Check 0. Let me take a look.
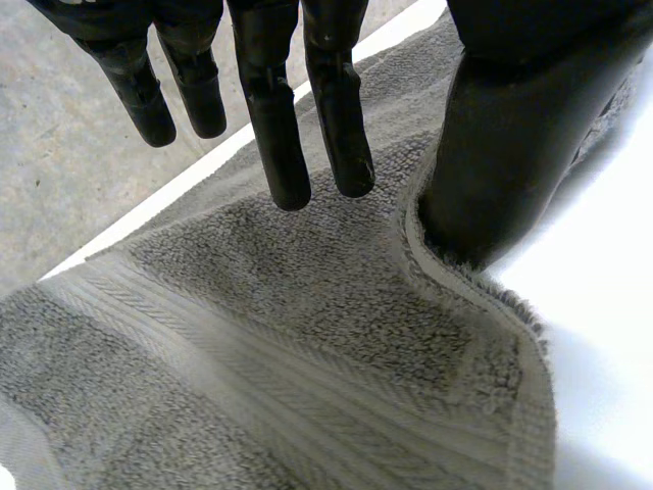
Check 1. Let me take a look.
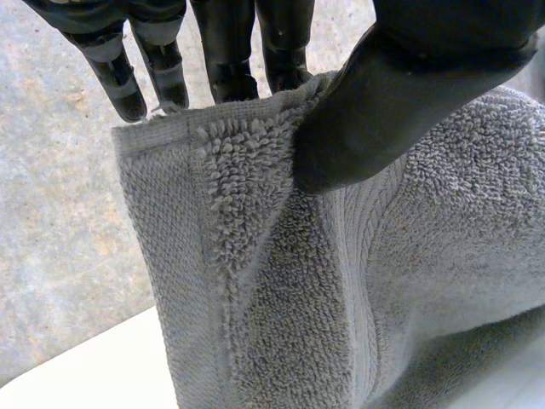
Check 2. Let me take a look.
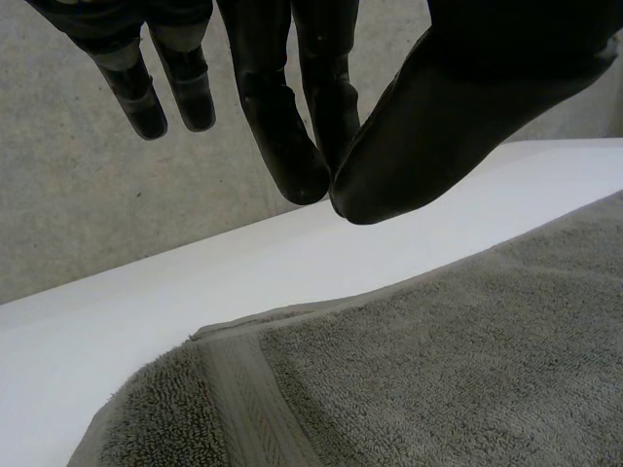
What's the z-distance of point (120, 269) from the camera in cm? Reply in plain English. I'd estimate 58.6 cm.
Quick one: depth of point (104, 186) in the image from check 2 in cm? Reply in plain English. The depth is 57.3 cm.
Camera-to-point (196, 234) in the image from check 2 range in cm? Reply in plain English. Looks like 64.8 cm.
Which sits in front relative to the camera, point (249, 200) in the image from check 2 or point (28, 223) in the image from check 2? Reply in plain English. Closer: point (28, 223) in the image from check 2
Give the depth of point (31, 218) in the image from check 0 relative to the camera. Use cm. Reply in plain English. Point (31, 218) in the image from check 0 sits about 53.3 cm away.
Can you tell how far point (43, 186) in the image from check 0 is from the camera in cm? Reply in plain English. I'd say 53.5 cm.
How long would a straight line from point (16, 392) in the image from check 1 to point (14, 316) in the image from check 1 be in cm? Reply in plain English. About 11.8 cm, straight-line.
